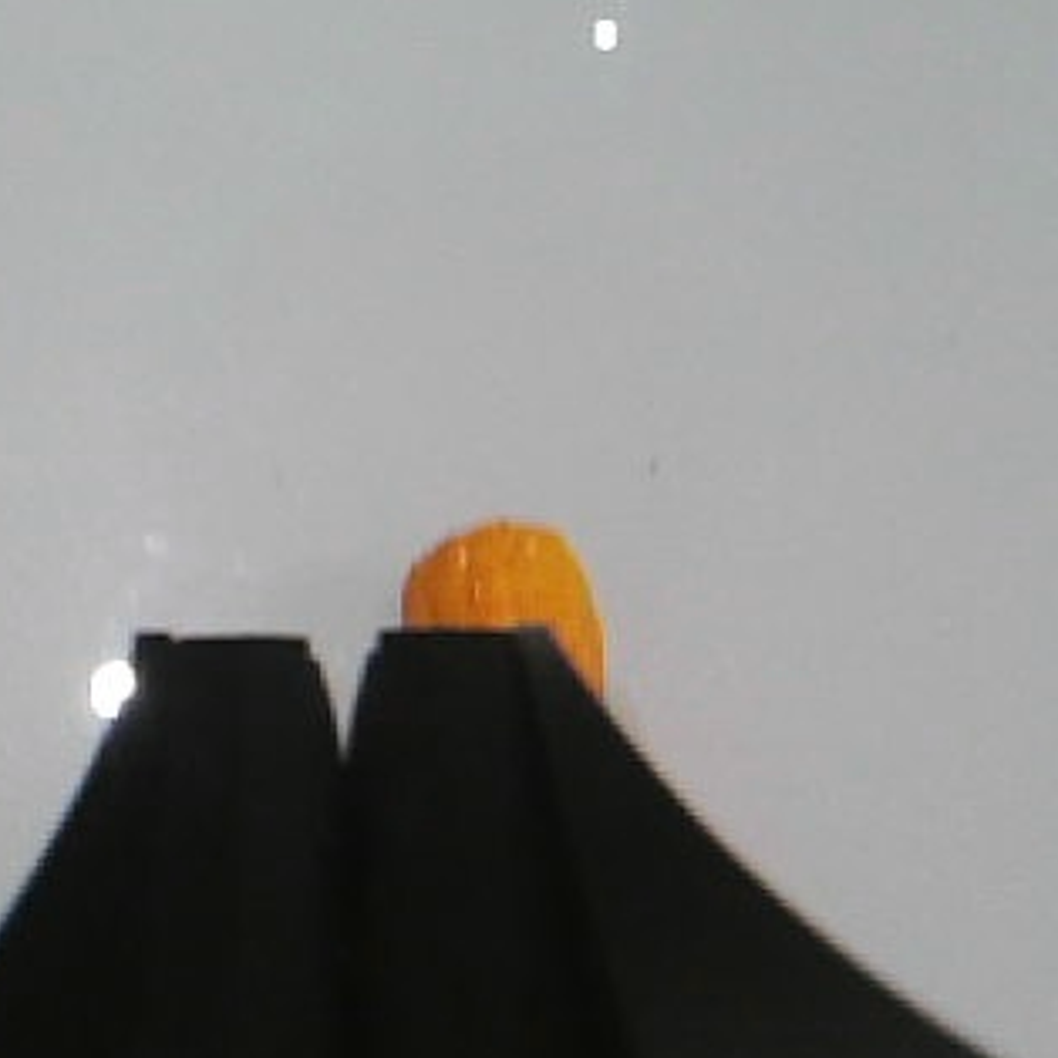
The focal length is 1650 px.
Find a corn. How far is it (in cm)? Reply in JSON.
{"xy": [500, 587], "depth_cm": 35.9}
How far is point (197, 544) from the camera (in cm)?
43.3
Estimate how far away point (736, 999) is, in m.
0.07
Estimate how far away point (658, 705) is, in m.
0.39
